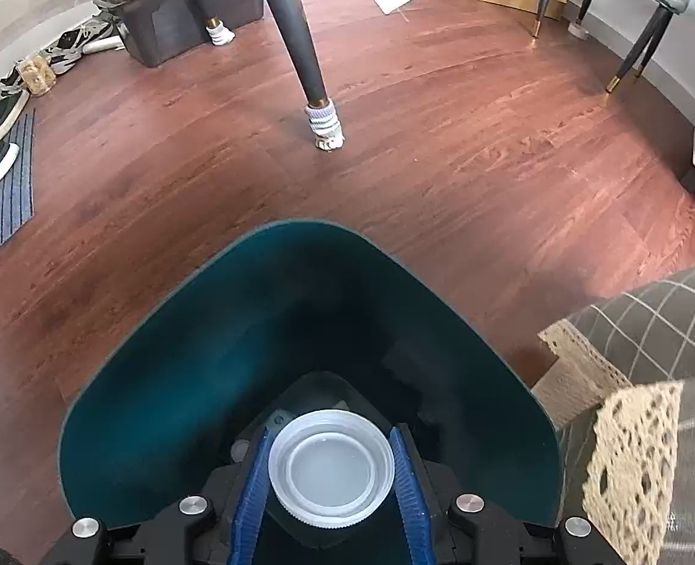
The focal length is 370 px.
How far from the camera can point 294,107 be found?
0.656 metres

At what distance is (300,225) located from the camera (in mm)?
194

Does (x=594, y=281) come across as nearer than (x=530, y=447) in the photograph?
No

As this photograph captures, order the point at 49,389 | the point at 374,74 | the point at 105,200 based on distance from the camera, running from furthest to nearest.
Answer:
1. the point at 374,74
2. the point at 105,200
3. the point at 49,389

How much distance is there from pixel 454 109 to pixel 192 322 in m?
0.670

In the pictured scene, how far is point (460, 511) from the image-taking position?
0.216 ft

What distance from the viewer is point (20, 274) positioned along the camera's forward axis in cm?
50.2

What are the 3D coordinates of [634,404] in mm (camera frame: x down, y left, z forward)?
(42, -112, 106)

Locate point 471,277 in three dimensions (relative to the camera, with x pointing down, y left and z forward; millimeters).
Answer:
(-11, -176, 510)

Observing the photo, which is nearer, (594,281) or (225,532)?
(225,532)

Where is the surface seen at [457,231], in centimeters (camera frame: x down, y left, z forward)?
(-8.0, -16.5, 54.1)

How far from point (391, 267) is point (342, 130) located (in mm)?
511

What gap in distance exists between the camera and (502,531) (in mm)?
58

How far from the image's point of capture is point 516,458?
0.593 feet

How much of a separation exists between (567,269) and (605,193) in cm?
24.9

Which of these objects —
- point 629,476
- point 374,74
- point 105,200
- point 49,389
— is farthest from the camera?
point 374,74

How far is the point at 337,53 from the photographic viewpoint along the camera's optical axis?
2.467 feet

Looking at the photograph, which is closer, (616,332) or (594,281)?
(616,332)

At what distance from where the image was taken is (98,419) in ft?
0.546

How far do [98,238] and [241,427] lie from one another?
41.6 centimetres

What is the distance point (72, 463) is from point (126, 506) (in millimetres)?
59

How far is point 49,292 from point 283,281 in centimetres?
52.6

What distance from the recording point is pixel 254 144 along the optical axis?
61.1 centimetres
